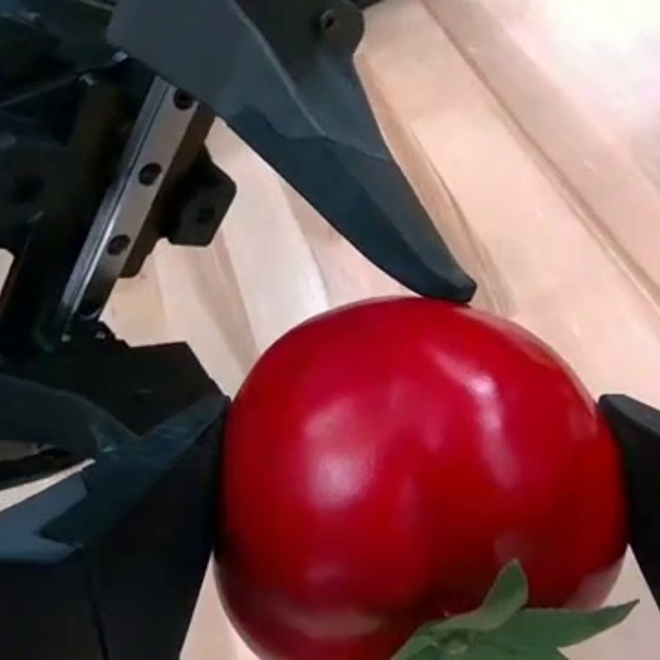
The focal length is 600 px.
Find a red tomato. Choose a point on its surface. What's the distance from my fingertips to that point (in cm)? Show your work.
Where the fingertips would meet: pixel (432, 429), depth ~ 10.9 cm
Red tomato: pixel (422, 479), depth ~ 7.6 cm
Ahead = object depth - fingertip depth = 7.6 - 10.9 = -3.3 cm
Right of the fingertips ~ -0.4 cm
Down from the fingertips ~ 0.1 cm
Total distance = sqrt(ahead**2 + right**2 + down**2) = sqrt((-3.3)**2 + (-0.4)**2 + 0.1**2) = 3.3 cm
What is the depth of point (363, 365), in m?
0.083
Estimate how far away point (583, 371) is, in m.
0.265
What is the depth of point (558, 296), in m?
0.285
